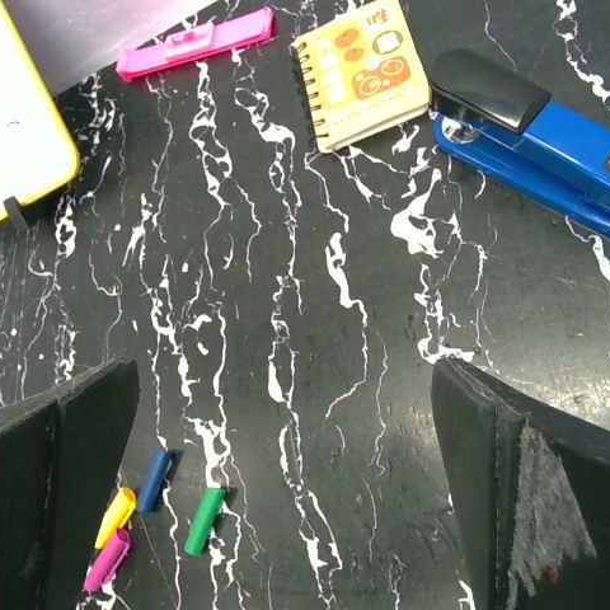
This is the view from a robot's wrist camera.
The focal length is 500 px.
Question: Using a heat-style depth colormap where near is light and far is dark, would the blue stapler or the flat pink bar be the lighter patch? Answer the blue stapler or the flat pink bar.
Answer: the blue stapler

Question: Seen from the camera, which direction should I sweep my arm to get from the blue stapler over to the blue cap at <155, 478>: right or left?
Answer: left

Question: To drag the flat pink bar away from the centre of the photo, which way should it be pulled, right or left?
Answer: left

Question: Ignoring the half of the frame that the flat pink bar is in, which half remains to look at, left or right?
Answer: right

Question: Would a robot that believes the blue cap at <155, 478> is further right than the blue stapler in this view be mistaken?
Answer: yes

Question: If you cropped rows off the top of the photo one at a time, which of the blue cap at <155, 478> or the flat pink bar would disappear first?
Answer: the flat pink bar

